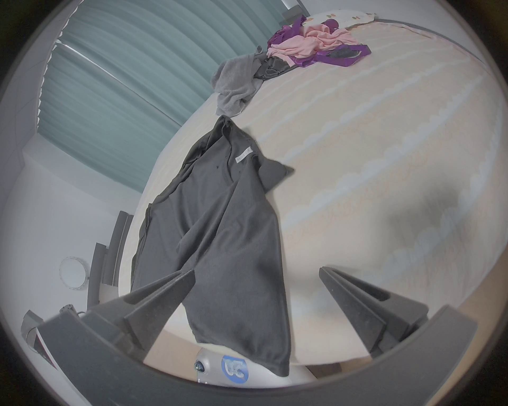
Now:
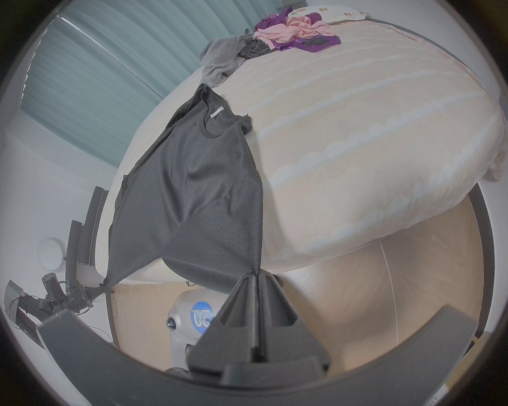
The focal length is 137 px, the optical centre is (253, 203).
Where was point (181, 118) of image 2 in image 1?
[201, 155]
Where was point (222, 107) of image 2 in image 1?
[250, 148]
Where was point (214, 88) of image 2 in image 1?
[234, 118]
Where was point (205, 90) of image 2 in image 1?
[227, 125]
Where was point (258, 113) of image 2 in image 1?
[304, 162]
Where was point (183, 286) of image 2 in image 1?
hidden
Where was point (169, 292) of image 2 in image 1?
hidden
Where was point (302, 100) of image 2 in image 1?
[365, 143]
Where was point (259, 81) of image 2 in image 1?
[291, 109]
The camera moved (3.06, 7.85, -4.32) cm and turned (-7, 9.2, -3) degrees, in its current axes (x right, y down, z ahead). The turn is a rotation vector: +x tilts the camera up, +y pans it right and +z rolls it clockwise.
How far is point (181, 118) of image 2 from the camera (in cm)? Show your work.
In image 1: (201, 155)
Lens distortion: too large to triangulate
Estimated depth ≈ 32.3 cm
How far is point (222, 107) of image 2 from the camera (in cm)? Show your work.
In image 1: (250, 148)
Lens distortion: too large to triangulate
Estimated depth ≈ 24.1 cm
